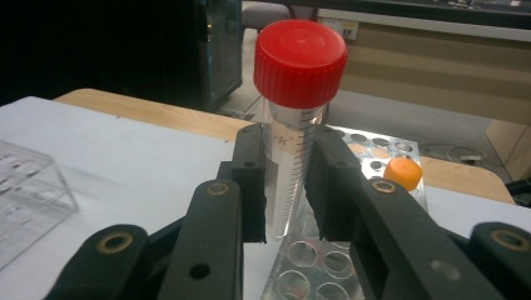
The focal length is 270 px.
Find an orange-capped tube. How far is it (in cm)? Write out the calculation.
Pixel: (402, 174)
Endpoints: (389, 163), (419, 180)
Apparent span = sqrt((419 - 389)**2 + (180 - 163)**2) = 34 px
Real span ~ 2.0 cm
Distance = focal length * real span / apparent span = 270 * 2.0 / 34 = 15.9 cm
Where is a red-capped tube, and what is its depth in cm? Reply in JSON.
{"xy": [294, 119], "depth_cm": 7.2}
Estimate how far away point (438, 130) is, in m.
1.836
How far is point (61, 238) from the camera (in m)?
0.264
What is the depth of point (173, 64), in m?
1.432
